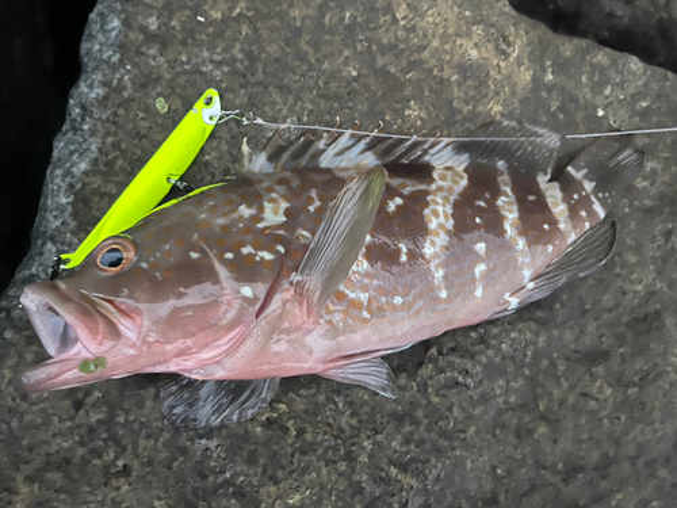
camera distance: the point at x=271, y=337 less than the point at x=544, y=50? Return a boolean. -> true
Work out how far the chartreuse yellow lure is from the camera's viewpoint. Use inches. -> I'd estimate 14.6 inches.
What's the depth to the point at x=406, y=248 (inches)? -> Roughly 14.0 inches from the viewpoint.
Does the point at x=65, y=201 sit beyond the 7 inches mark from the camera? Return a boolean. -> true
